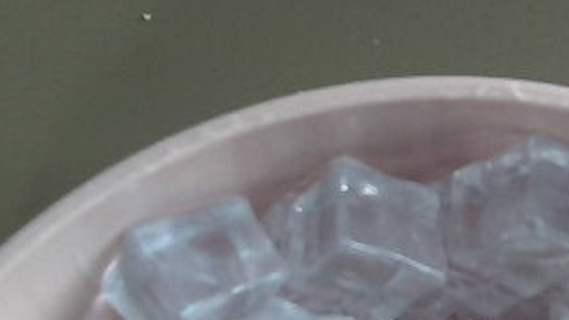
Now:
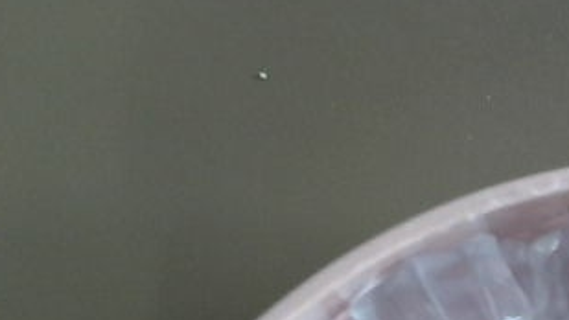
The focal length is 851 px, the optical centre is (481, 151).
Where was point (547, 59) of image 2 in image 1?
[435, 1]
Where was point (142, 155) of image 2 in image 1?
[21, 91]
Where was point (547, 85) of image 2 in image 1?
[434, 27]
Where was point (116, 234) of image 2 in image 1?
out of view
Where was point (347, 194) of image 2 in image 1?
hidden
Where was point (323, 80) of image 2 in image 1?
[206, 18]
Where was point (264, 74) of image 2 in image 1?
[147, 11]
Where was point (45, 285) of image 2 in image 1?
out of view
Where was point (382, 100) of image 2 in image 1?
[266, 39]
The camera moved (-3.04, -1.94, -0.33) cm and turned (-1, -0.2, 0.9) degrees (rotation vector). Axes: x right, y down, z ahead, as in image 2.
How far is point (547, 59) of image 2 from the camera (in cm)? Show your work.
In image 1: (435, 1)
Lens distortion: small
Without the rotation = (435, 1) rotated by (1, 0.2, -0.9) degrees = (435, -14)
Parallax in x = 435 - 547 = -112 px
Pixels from centre = 435 - 481 = -46 px
Depth = (focal length × move right - pixels from centre × move ahead) / parallax = (851 × (-3.04) - (-46) × (-0.33)) / (-112) = (-2587.04 - 15.18) / (-112) = -2602.22 / (-112) = 23.2 cm
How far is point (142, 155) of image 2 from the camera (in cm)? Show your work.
In image 1: (21, 91)
Lens distortion: small
Without the rotation = (21, 91) rotated by (1, 0.2, -0.9) degrees = (23, 83)
Parallax in x = 23 - 142 = -119 px
Pixels from centre = 23 - 481 = -458 px
Depth = (focal length × move right - pixels from centre × move ahead) / parallax = (851 × (-3.04) - (-458) × (-0.33)) / (-119) = (-2587.04 - 151.14) / (-119) = -2738.18 / (-119) = 23.0 cm
